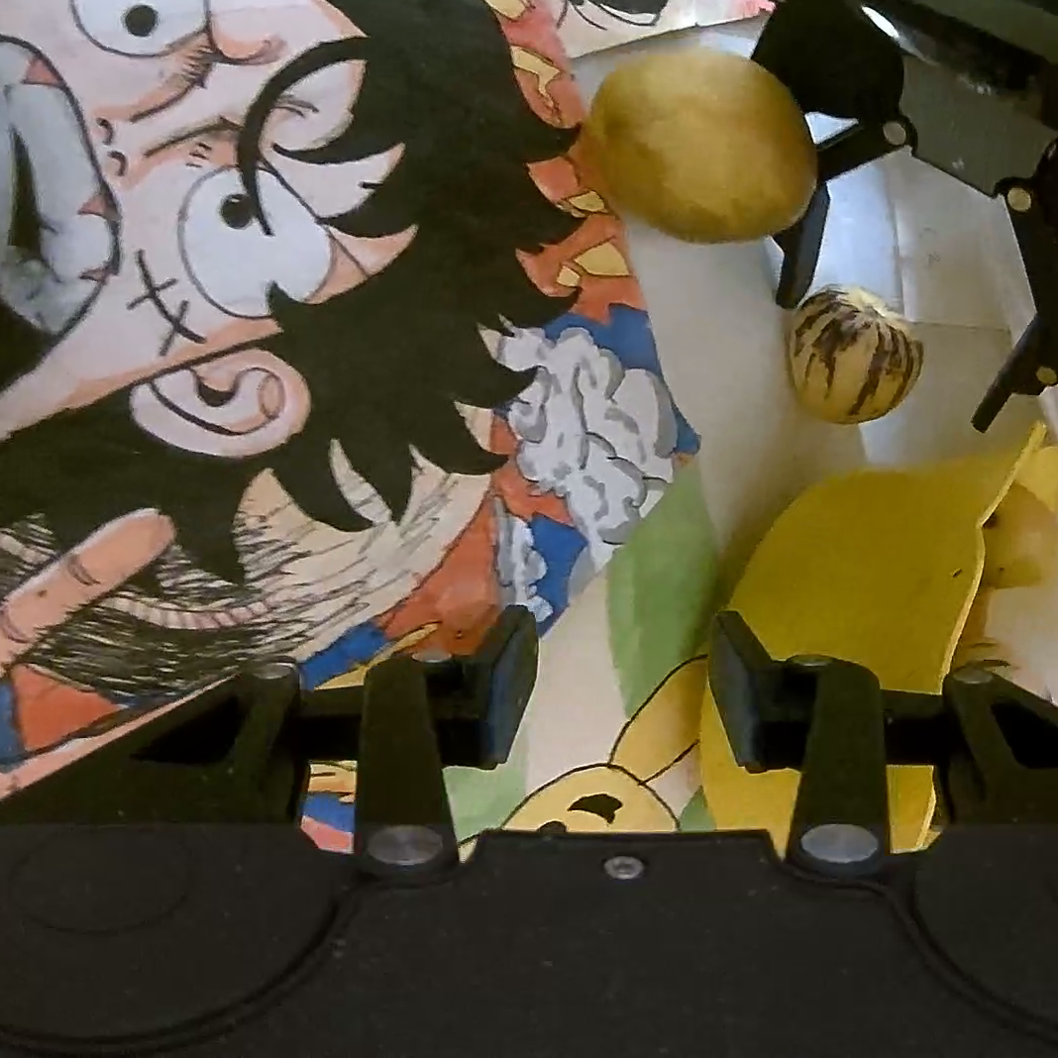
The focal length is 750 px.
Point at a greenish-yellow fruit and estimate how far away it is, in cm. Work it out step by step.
Position in the image: (854, 358)
Edge pixels: (797, 308), (896, 406)
Size in the image = √((896 − 797)² + (406 − 308)²) = 139 px
True size ≈ 5.0 cm
Distance = focal length × true size / size in the image = 750 × 5.0 / 139 = 27.0 cm
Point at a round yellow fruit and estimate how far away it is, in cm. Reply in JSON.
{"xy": [694, 143], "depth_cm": 16.8}
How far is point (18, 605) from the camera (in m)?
0.092
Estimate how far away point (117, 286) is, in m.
0.104
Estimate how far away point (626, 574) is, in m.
0.212
